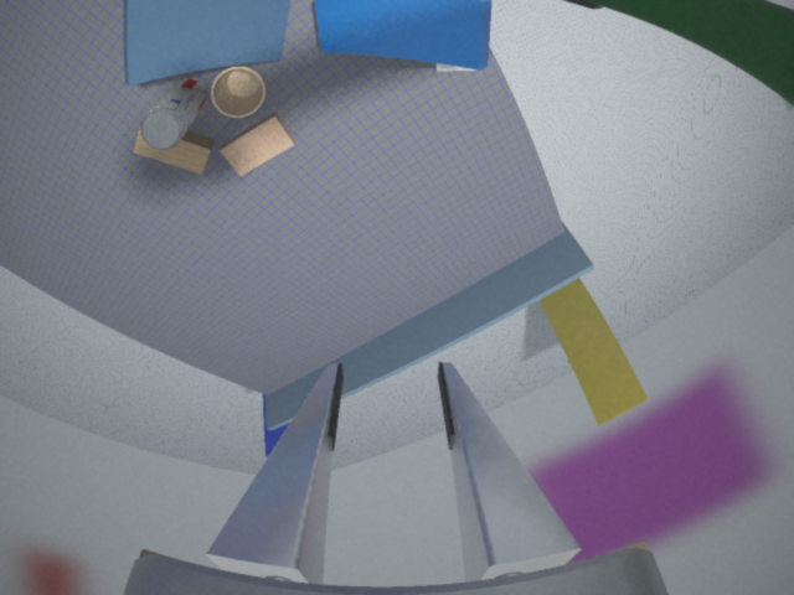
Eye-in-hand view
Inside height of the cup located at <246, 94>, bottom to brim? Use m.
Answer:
0.05
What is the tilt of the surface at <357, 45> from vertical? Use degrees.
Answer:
44
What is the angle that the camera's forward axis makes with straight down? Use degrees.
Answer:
52
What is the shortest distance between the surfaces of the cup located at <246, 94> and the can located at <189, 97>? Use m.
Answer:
0.02
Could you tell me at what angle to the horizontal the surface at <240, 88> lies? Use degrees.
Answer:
1
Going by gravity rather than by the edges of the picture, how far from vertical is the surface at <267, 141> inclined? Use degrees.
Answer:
90
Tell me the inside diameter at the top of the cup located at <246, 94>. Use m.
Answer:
0.06
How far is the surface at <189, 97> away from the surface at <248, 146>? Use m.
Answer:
0.13
